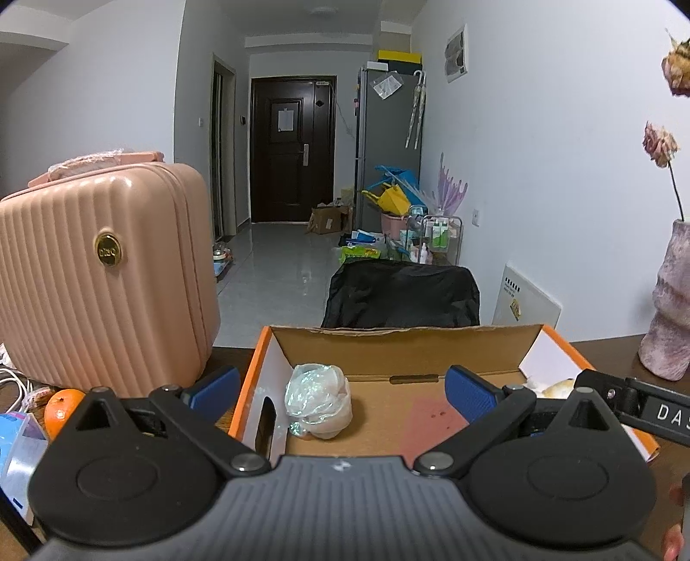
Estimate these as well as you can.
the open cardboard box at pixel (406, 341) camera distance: 33.5 cm
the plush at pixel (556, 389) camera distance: 19.8 cm
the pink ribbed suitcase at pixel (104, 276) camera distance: 20.8 cm
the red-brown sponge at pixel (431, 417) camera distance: 29.4 cm
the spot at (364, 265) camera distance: 106.4 cm
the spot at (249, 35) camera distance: 309.8 cm
